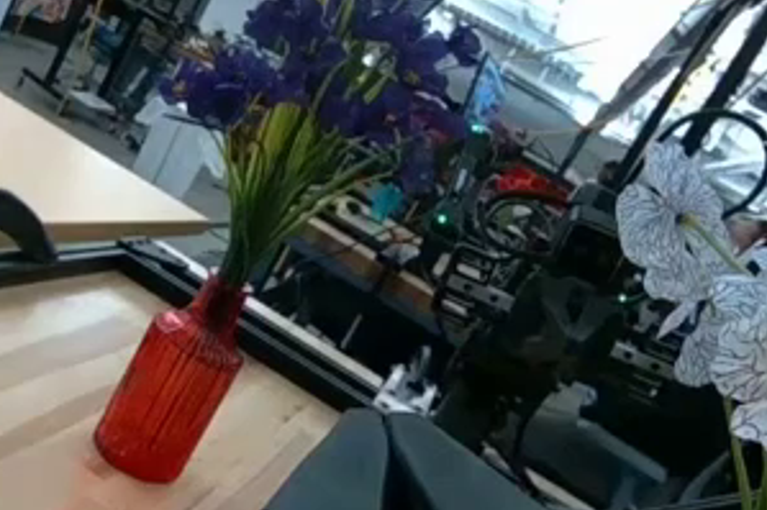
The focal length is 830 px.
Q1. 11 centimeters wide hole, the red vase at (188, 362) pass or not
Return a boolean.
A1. true

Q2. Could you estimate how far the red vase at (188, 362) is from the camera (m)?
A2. 0.477 meters

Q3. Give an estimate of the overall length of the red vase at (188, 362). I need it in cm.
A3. 12.6 centimeters

